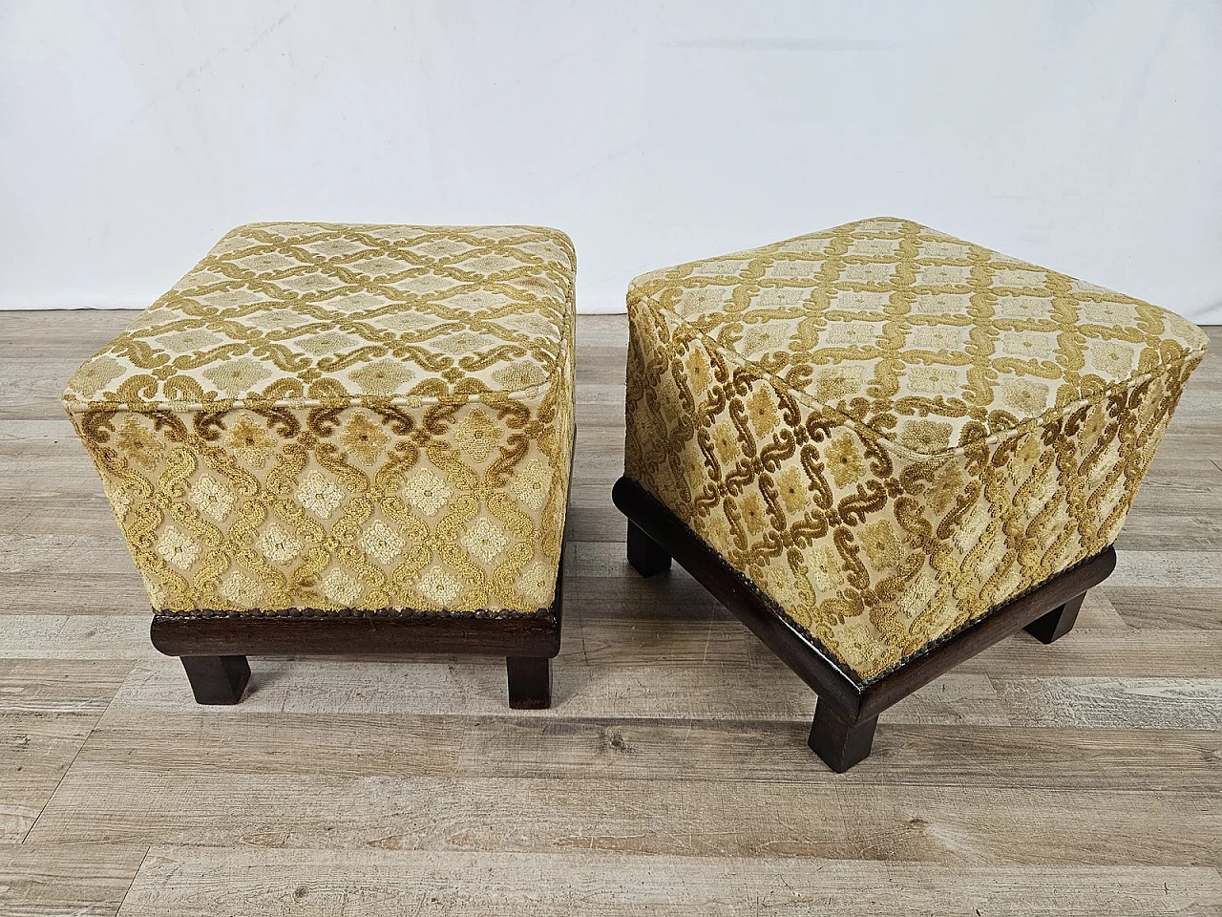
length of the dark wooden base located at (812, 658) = 0.4 metres
